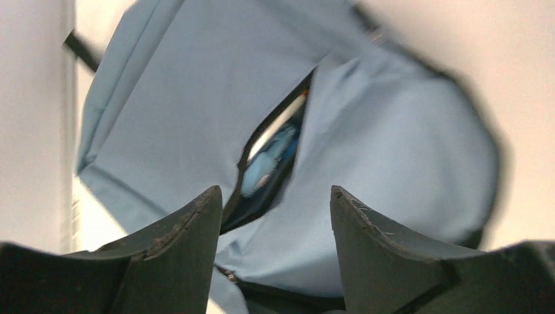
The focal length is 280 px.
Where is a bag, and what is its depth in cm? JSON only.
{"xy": [170, 111], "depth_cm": 26.9}
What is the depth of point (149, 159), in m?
0.28
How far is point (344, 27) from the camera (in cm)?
25.3
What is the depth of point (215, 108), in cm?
24.8
